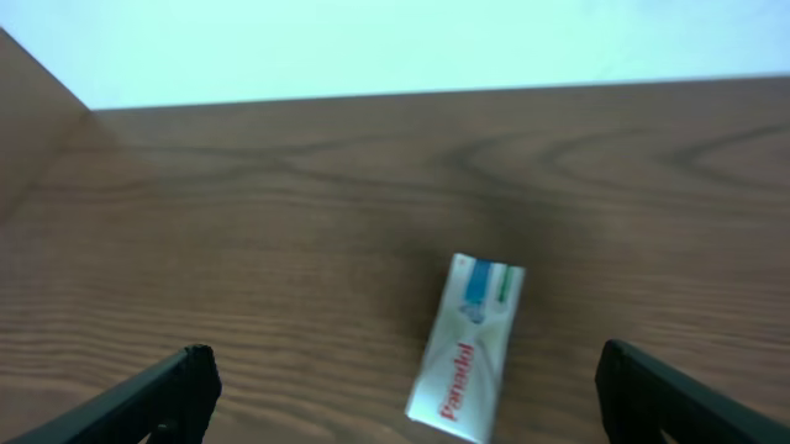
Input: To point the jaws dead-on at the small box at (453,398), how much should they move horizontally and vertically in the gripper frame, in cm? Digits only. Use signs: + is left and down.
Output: [-3.6, 13.9]
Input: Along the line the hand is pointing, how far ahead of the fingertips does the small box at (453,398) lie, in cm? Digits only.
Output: 10.7
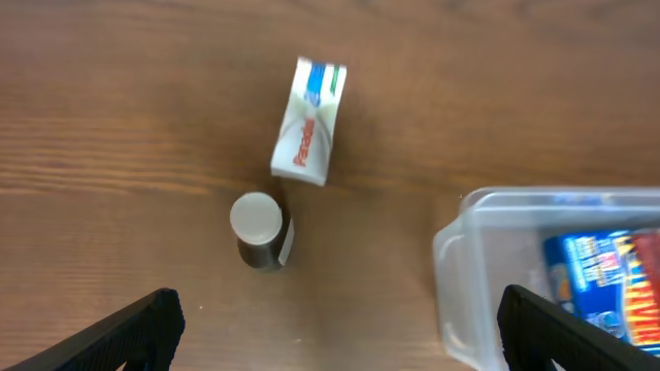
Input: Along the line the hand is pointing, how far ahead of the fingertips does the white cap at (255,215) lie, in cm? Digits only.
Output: 10.0
